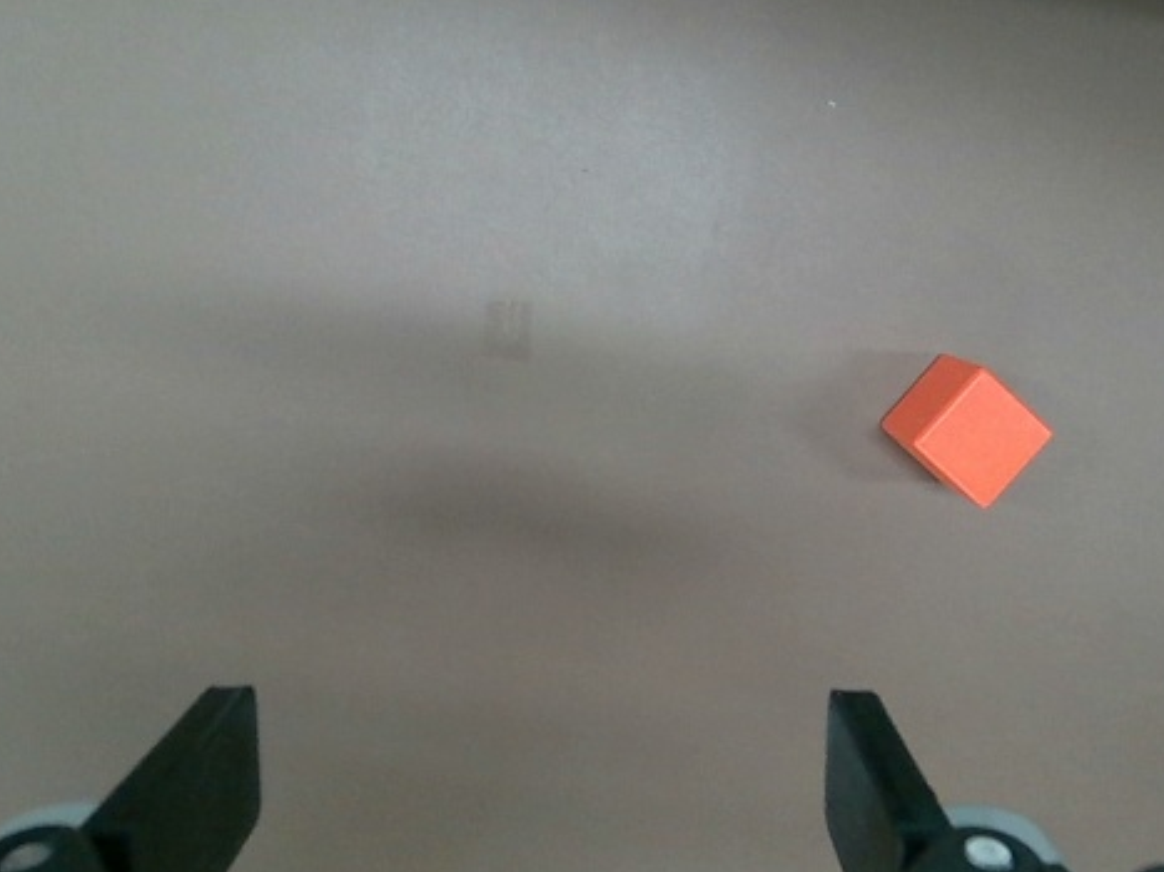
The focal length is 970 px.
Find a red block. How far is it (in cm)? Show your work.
Position in the image: (960, 422)
Edges: (915, 382), (1018, 473)
Apparent size = sqrt((1018 - 915)^2 + (473 - 382)^2) = 137 px
Actual size ≈ 6.5 cm
Depth = focal length * actual size / apparent size = 970 * 6.5 / 137 = 46.0 cm
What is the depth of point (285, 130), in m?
0.46
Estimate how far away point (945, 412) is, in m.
0.45
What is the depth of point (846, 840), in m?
0.14
